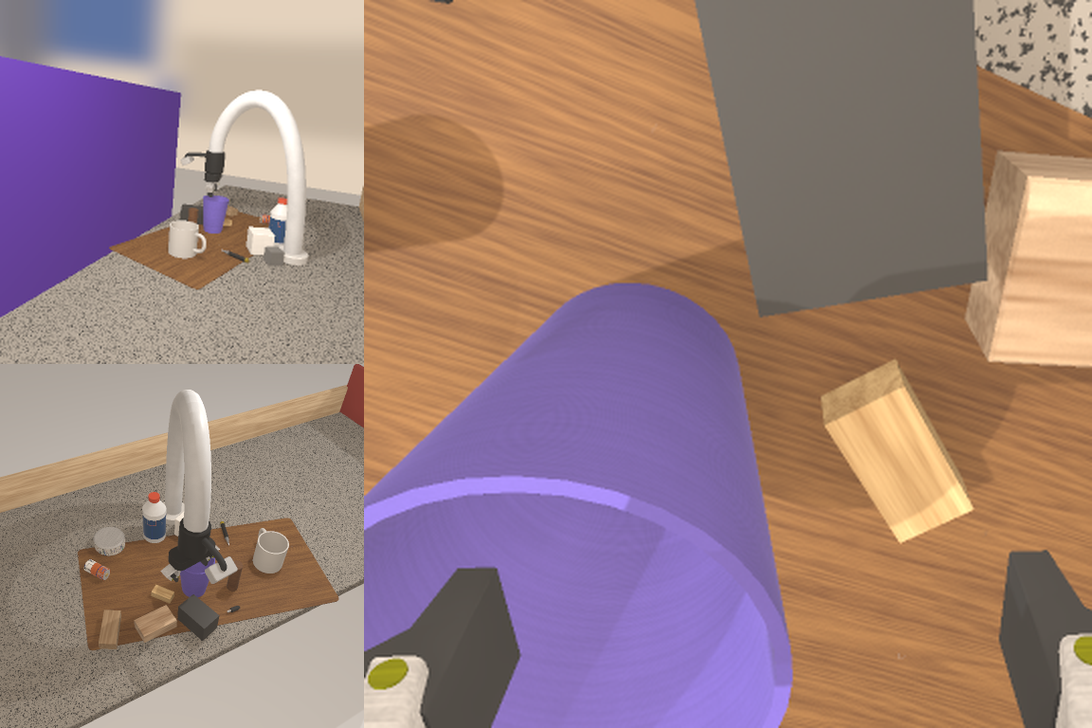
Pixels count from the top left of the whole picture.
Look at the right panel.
1. I'm trying to figure out how much farther back the spot at [874, 520] is than the block at [849, 144]. Any idea?
A: 0.157 m B: 0.056 m C: 0.079 m D: 0.112 m
D
2. I'm trying to figure out how much farther back the cup at [571, 564] is than the spot at [817, 112]. Any idea?
A: 0.064 m B: 0.095 m
A
3. I'm trying to figure out how much farther back the spot at [776, 715] is than the spot at [413, 488]. Any idea?
A: 0.021 m B: 0.041 m C: 0.011 m
A
4. I'm trying to figure out how much farther back the spot at [915, 686] is than the spot at [684, 118]. Any idea?
A: 0.171 m B: 0.096 m
B
5. In three-dimensional space, how far apart are the cup at [571, 564] and the block at [849, 144]?
A: 0.133 m B: 0.224 m
A
6. The spot at [767, 213] — depth?
A: 0.101 m B: 0.163 m C: 0.263 m D: 0.426 m
B
